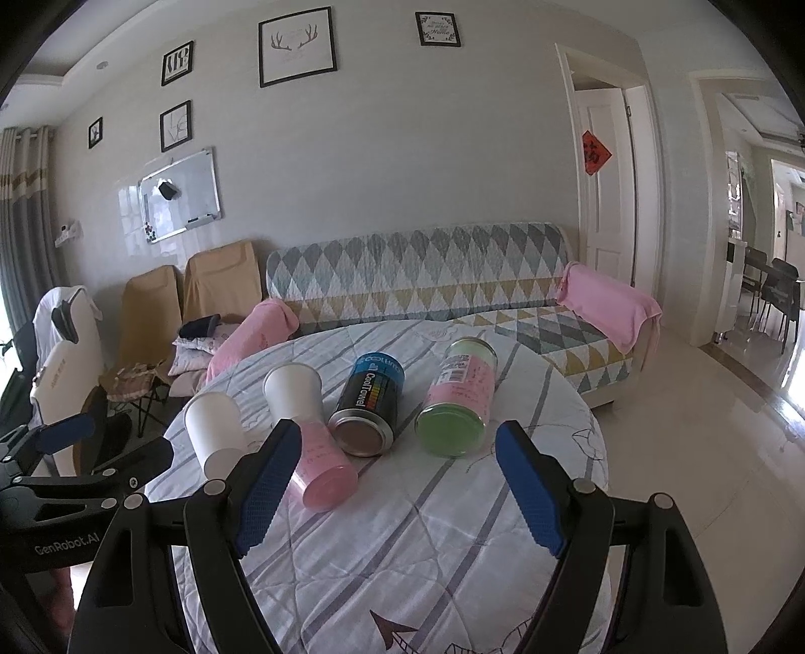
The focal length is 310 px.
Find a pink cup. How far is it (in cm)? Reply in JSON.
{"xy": [325, 478], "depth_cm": 22.1}
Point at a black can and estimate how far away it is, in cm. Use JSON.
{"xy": [361, 425], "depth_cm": 27.4}
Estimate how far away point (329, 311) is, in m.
1.433
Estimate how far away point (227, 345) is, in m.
0.971
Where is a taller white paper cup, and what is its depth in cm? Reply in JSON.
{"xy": [214, 425], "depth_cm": 26.7}
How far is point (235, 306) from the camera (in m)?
1.473
